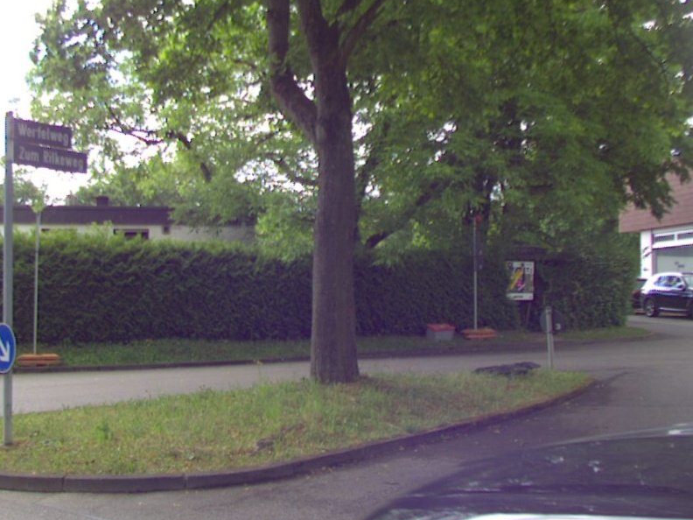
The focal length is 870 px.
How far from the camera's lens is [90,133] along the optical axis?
81.4 feet

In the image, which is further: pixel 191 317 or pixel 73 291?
pixel 191 317

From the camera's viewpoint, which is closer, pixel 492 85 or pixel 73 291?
pixel 492 85

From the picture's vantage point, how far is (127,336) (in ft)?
61.9

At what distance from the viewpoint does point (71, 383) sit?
1431 centimetres

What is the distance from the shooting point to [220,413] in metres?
8.79

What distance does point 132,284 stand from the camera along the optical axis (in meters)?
18.9

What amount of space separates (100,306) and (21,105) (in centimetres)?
1072

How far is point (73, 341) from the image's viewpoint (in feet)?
60.0

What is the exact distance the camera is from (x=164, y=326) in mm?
19324

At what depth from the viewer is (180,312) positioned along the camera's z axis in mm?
19456

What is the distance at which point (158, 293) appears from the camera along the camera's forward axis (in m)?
19.1

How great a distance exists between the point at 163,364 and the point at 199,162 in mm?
11178

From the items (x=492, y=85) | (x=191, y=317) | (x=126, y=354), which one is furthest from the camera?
(x=191, y=317)

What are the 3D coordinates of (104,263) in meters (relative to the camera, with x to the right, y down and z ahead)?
(-5.25, 0.07, 18.37)

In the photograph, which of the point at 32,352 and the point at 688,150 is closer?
the point at 32,352

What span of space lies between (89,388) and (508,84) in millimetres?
8247

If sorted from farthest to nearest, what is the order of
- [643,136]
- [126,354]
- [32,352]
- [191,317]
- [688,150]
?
[688,150] > [643,136] > [191,317] > [126,354] > [32,352]

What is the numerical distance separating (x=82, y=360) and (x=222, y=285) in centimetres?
381

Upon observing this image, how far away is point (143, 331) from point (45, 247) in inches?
111

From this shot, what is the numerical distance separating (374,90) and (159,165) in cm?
2041

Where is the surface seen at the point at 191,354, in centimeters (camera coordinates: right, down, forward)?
(-346, 203, 1891)

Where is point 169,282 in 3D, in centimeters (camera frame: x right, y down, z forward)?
(-401, 49, 1921)
